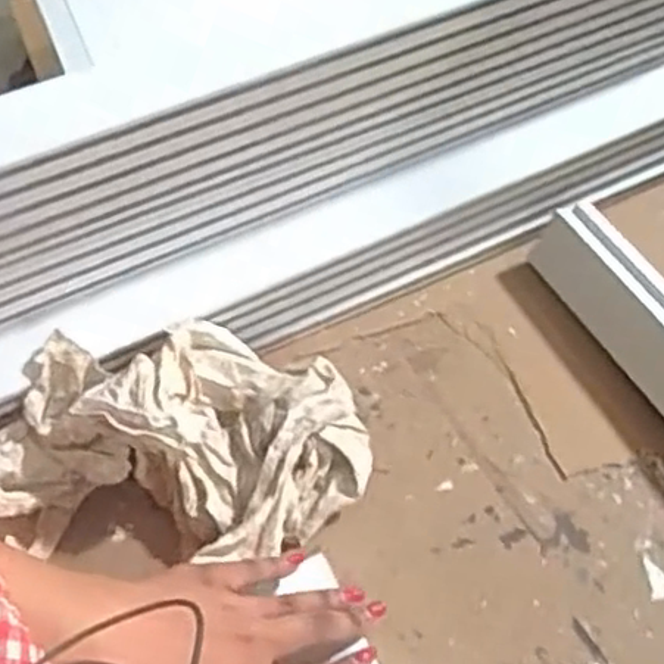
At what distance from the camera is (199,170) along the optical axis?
0.539 metres

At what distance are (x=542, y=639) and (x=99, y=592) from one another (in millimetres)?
265

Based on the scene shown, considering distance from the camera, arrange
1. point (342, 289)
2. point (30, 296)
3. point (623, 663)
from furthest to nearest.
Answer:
1. point (342, 289)
2. point (30, 296)
3. point (623, 663)

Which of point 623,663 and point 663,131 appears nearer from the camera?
point 623,663

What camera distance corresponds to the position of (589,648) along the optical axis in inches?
20.14

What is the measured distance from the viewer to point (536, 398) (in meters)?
0.617

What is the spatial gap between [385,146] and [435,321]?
142 mm

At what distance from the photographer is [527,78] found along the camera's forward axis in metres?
0.621

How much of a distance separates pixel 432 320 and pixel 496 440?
114 millimetres

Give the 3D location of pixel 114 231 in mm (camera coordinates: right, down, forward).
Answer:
(-138, -64, 553)

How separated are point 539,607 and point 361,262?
26.5cm

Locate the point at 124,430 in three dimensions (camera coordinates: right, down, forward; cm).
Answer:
(-12.4, 5.9, 53.0)

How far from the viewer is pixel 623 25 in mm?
631

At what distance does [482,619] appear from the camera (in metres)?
0.525

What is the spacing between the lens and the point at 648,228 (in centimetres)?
72.1

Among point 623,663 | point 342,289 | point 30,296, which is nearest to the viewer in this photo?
point 623,663

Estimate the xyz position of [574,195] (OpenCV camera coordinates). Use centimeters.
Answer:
(19.9, -11.2, 67.7)

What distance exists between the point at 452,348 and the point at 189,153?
0.816 ft

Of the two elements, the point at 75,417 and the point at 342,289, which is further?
the point at 342,289

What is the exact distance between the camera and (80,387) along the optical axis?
54.8cm

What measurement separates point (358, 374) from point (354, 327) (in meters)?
0.039

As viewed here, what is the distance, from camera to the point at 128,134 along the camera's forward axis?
0.478 meters

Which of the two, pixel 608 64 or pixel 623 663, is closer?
pixel 623 663
